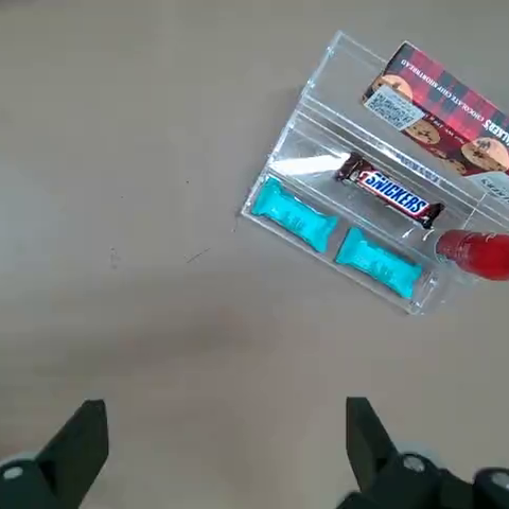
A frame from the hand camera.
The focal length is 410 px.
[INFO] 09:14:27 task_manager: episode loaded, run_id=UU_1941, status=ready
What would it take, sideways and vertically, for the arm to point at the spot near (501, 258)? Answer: 10 in to the right, 1 in up
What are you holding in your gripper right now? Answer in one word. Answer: Nothing
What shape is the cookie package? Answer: It is a rectangular box.
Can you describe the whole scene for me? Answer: A clear plastic tray with stepped sections sits on a plain greyish-beige surface, holding a plaid cookie box, a Snickers bar and two teal-wrapped snacks. A red item lies at the right edge of the view. Two black gripper parts show along the bottom.
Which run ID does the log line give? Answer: UU_1941
